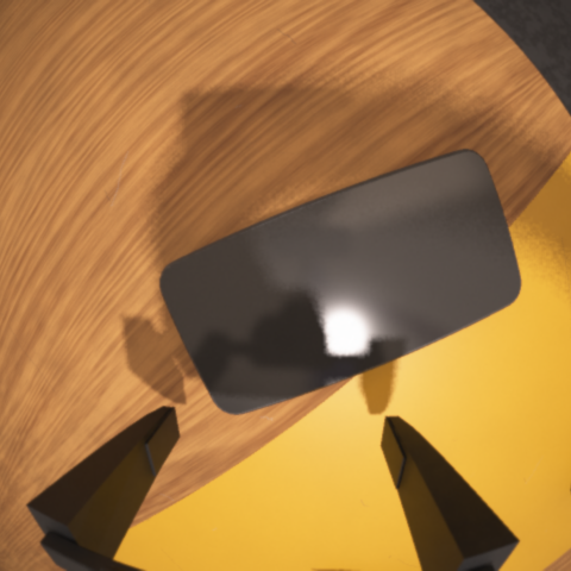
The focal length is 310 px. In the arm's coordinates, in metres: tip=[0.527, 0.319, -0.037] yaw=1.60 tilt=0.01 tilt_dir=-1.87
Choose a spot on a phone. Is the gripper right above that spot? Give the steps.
Phone: pixel (344, 282)
Where the gripper would land: (281, 408)
Error right in the picture ≈ 0.027 m
Error up in the picture ≈ 0.063 m
Picture right, in the arm's axes = (cos(yaw), sin(yaw)) = (cos(1.60), sin(1.60)) = (-0.029, 1.000)
Picture up, in the arm's axes = (-sin(yaw), cos(yaw)) = (-1.000, -0.029)
Move = error right × picture right + error up × picture up = 0.027 × (-0.029, 1.000) + 0.063 × (-1.000, -0.029) = (-0.064, 0.025) m
New position = tip + move = (0.527, 0.319) + (-0.064, 0.025) = (0.463, 0.344) m
Distance to move = √((-0.064)² + 0.025²) = 0.069 m
Lined up (within 0.02 m)? 0.069 ≥ 0.02, so no
